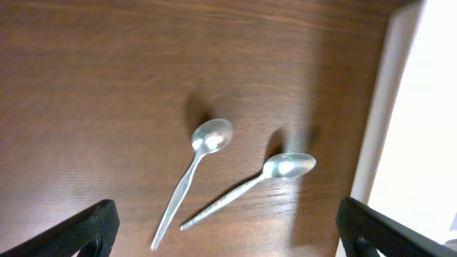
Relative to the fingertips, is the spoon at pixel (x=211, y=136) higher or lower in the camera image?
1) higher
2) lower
1
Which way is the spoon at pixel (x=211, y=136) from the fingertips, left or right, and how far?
Left: 0.5 inches.
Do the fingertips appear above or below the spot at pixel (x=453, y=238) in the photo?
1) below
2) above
2
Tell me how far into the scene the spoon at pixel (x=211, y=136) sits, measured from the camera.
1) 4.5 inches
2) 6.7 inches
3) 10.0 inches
2
